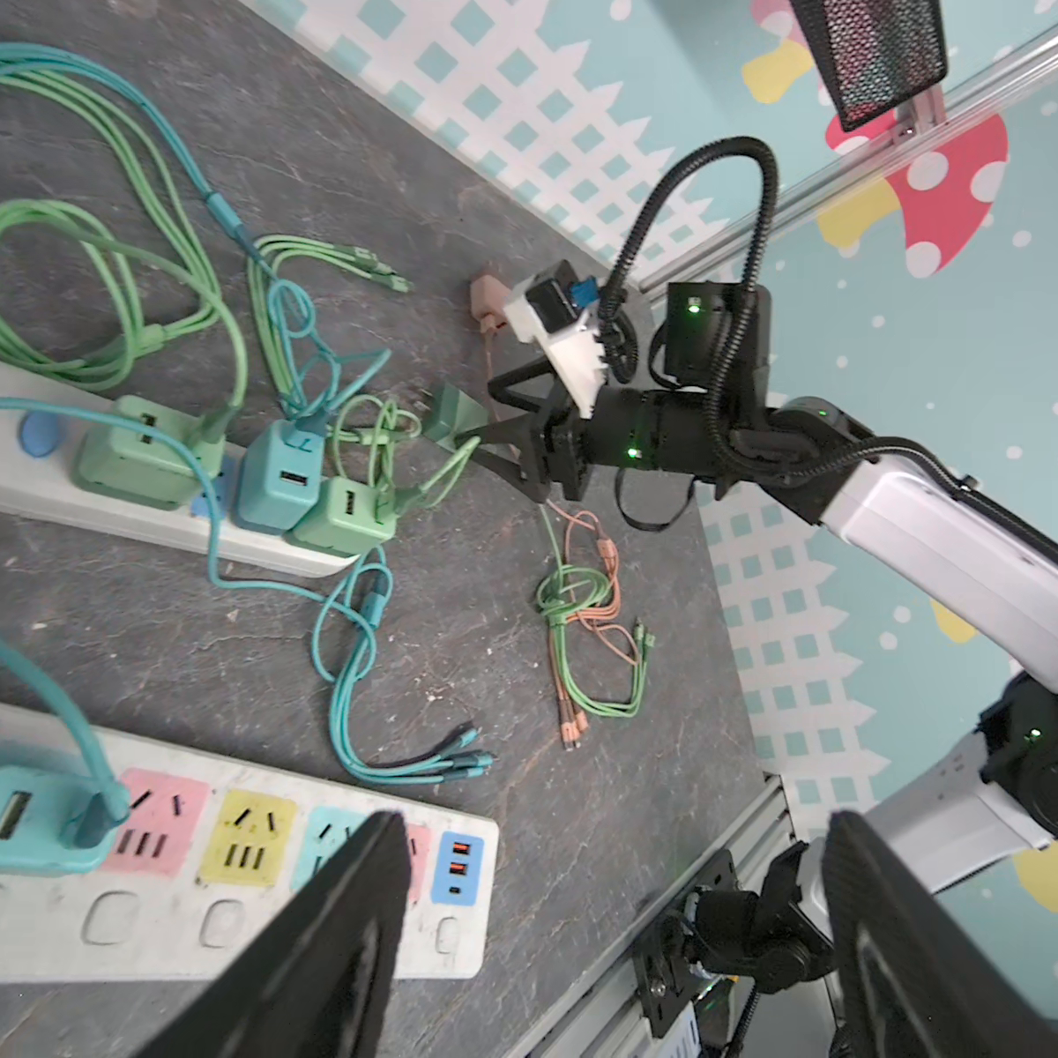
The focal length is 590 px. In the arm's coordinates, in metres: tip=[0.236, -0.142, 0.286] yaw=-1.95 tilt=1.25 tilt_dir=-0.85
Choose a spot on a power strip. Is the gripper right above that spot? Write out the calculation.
Power strip: pixel (137, 905)
Where the gripper would land: (65, 882)
Error right in the picture ≈ 0.026 m
Error up in the picture ≈ -0.008 m
Picture right, in the arm's axes = (cos(yaw), sin(yaw)) = (cos(-1.95), sin(-1.95)) = (-0.370, -0.929)
Picture up, in the arm's axes = (-sin(yaw), cos(yaw)) = (0.929, -0.370)
Move = error right × picture right + error up × picture up = 0.026 × (-0.370, -0.929) + (-0.008) × (0.929, -0.370) = (-0.017, -0.021) m
Goal = tip + move = (0.236, -0.142) + (-0.017, -0.021) = (0.219, -0.163) m
Length of the move = √((-0.017)² + (-0.021)²) = 0.027 m
Lined up (within 0.02 m)? 0.027 ≥ 0.02, so no
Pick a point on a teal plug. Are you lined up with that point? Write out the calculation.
Teal plug: pixel (26, 821)
Where the gripper would land: (65, 882)
Error right in the picture ≈ -0.028 m
Error up in the picture ≈ 0.014 m
Picture right, in the arm's axes = (cos(yaw), sin(yaw)) = (cos(-1.95), sin(-1.95)) = (-0.370, -0.929)
Picture up, in the arm's axes = (-sin(yaw), cos(yaw)) = (0.929, -0.370)
Move = error right × picture right + error up × picture up = -0.028 × (-0.370, -0.929) + 0.014 × (0.929, -0.370) = (0.023, 0.021) m
Goal = tip + move = (0.236, -0.142) + (0.023, 0.021) = (0.259, -0.121) m
Length of the move = √(0.023² + 0.021²) = 0.031 m
Lined up (within 0.02 m)? 0.031 ≥ 0.02, so no
